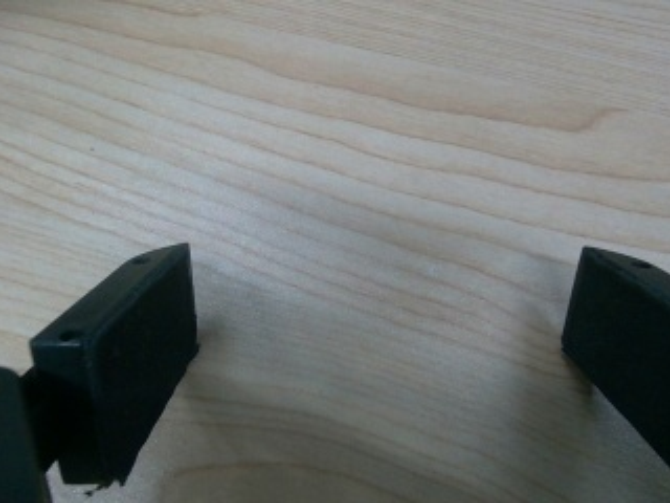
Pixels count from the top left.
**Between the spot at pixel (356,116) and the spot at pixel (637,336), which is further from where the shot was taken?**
spot at pixel (356,116)

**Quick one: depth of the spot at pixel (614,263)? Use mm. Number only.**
78

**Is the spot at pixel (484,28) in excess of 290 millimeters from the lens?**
No.

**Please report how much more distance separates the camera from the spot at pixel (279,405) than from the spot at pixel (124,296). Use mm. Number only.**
27

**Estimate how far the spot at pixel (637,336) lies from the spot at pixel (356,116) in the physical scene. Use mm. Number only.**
89

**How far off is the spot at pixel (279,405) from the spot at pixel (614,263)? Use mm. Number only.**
69

